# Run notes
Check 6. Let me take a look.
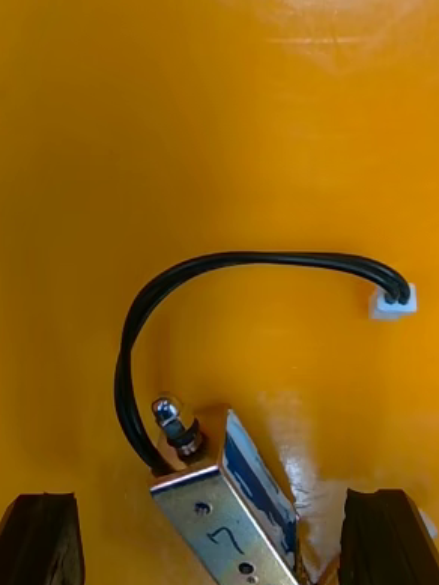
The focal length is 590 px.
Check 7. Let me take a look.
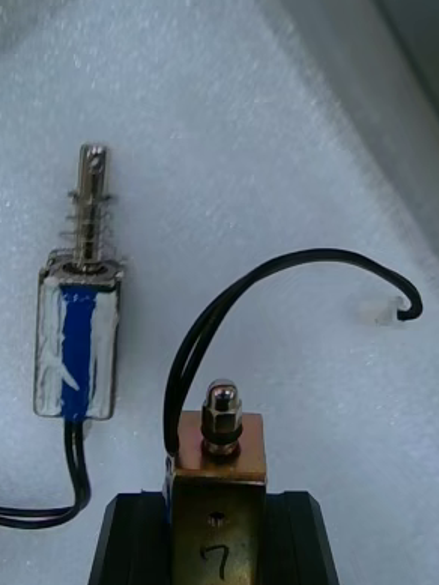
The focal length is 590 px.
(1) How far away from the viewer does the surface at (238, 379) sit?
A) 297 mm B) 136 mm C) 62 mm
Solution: B) 136 mm
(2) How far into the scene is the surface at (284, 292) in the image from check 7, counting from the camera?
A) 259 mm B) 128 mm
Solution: B) 128 mm
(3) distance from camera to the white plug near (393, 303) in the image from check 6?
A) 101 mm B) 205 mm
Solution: A) 101 mm
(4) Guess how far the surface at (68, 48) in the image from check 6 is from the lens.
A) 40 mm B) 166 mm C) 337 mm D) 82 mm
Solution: D) 82 mm
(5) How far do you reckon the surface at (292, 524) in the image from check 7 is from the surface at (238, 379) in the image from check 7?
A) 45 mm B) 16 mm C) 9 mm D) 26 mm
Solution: A) 45 mm
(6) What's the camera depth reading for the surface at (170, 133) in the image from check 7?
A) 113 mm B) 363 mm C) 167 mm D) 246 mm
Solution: A) 113 mm
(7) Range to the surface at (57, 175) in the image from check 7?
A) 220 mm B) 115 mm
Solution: B) 115 mm
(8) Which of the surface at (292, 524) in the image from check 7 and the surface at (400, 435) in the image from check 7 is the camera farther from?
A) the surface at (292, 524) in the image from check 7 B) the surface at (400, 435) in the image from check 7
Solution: B) the surface at (400, 435) in the image from check 7
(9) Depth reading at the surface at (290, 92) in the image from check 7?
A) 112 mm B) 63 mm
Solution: A) 112 mm
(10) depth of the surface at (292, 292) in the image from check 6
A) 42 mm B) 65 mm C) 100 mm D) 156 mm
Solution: C) 100 mm
